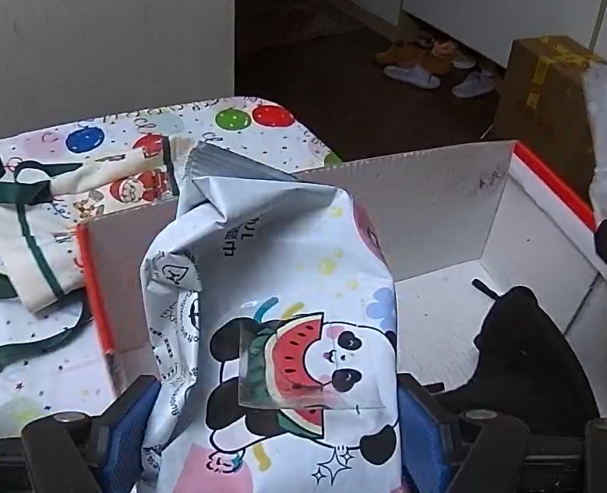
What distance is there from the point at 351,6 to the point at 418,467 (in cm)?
285.2

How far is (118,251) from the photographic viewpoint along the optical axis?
0.282m

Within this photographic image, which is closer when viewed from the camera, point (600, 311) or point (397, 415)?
point (397, 415)

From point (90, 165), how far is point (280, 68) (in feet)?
6.226

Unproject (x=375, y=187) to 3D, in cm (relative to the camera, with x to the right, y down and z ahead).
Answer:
(4.1, -3.3, 32.8)

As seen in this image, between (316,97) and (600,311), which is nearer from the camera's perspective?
(600,311)

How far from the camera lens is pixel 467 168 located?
348 mm

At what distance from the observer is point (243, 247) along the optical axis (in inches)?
5.95

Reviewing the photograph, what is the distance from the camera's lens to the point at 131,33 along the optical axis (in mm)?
1132

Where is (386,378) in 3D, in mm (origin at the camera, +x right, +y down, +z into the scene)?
(19, 31, 133)

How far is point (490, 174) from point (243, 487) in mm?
298

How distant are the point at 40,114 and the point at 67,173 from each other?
2.746 ft

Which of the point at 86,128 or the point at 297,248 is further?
the point at 86,128

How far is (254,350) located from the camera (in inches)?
5.34

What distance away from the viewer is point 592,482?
0.227 ft

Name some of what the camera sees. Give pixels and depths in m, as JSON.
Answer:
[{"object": "green-strapped cloth bag", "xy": [46, 227], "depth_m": 0.381}, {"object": "red-edged cardboard box", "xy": [436, 213], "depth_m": 0.362}]

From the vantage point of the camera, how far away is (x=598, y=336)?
307mm

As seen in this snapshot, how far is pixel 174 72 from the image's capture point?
1.244 meters
